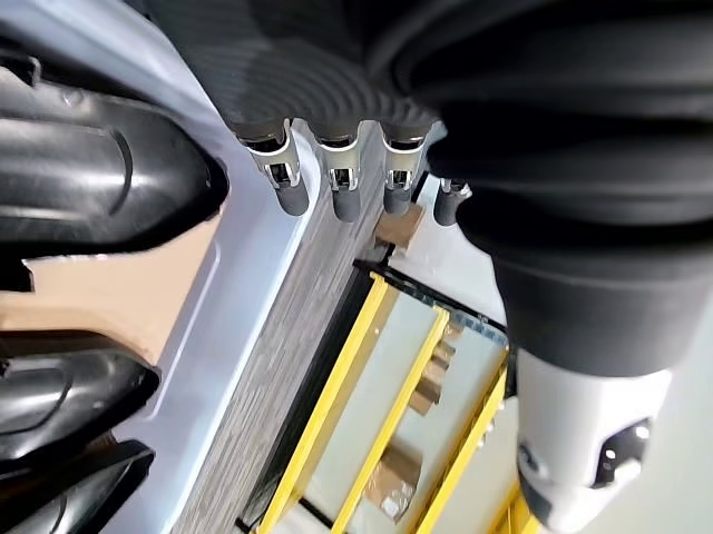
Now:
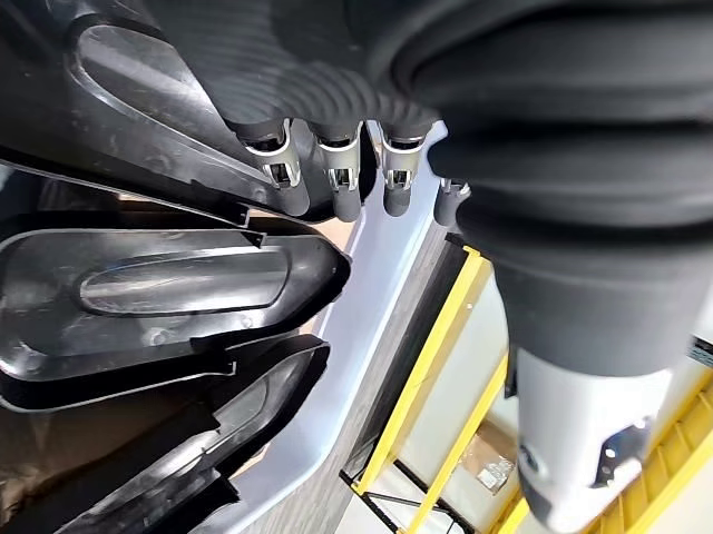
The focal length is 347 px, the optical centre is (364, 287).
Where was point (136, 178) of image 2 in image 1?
out of view
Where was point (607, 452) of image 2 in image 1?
on the gripper
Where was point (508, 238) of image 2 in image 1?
on the gripper
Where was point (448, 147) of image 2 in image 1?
on the gripper
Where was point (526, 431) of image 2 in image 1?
on the gripper
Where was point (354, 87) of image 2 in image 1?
on the gripper
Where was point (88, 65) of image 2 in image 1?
out of view
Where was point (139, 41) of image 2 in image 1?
out of view
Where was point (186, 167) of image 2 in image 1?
out of view
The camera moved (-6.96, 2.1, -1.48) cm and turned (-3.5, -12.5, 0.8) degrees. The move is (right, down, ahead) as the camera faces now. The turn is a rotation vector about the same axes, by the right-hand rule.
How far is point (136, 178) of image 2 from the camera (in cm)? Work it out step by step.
In image 1: out of view, so can't triangulate
Estimated depth ≈ 21.4 cm
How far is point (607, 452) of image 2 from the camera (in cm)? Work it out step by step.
In image 1: it moves with the camera, so can't triangulate
Estimated depth ≈ 6.5 cm
